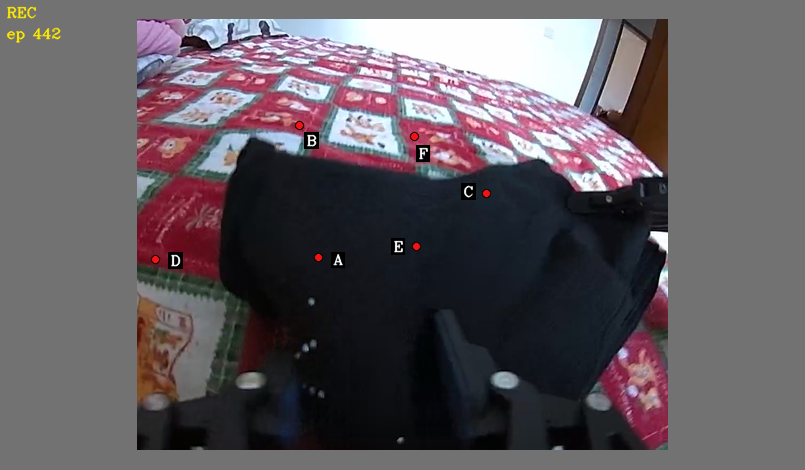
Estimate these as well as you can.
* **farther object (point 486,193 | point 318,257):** Point 486,193.
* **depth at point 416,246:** 14.2 cm.
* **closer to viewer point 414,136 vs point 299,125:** Point 299,125.
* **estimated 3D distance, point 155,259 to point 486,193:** 19.3 cm.
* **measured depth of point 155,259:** 13.9 cm.
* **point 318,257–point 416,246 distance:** 4.5 cm.
